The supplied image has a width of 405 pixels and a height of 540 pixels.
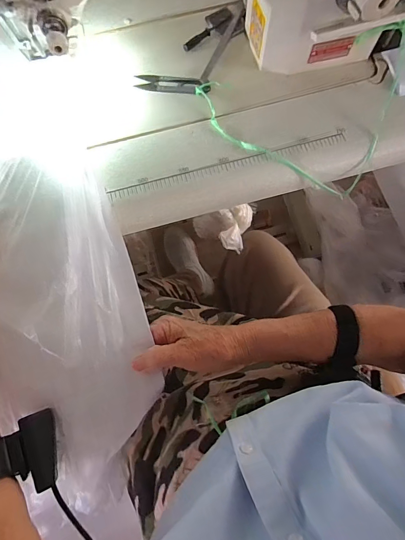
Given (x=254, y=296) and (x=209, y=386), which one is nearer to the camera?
(x=209, y=386)

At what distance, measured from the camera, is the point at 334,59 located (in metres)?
0.422

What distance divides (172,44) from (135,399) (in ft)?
1.449

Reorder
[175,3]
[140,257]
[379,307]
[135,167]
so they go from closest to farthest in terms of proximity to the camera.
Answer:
[379,307], [135,167], [175,3], [140,257]

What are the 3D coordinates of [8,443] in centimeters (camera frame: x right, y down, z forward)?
(-17.9, 16.0, 30.7)

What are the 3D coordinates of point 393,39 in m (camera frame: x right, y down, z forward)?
(0.238, -0.288, 0.417)

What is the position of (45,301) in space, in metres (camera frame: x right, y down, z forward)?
(-0.161, 0.032, 0.341)

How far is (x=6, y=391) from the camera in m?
0.349

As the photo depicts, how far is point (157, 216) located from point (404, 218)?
584 millimetres

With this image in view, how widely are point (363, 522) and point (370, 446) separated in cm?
4.8

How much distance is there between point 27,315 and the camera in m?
0.338

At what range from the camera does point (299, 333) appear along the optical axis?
34.5 centimetres

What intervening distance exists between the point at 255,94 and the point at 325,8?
109 millimetres

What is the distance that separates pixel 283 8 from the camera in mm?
356

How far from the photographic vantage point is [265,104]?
0.420 m

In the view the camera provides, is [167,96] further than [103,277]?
Yes

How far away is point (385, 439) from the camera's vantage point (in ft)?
0.745

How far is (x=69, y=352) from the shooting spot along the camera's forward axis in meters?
0.317

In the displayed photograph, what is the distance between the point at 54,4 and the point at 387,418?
1.437 feet

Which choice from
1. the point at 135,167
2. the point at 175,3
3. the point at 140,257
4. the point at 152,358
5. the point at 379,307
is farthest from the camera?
the point at 140,257

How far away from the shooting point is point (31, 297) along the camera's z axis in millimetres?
346

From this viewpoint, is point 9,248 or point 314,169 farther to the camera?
point 314,169

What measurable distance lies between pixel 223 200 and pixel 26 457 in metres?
0.335
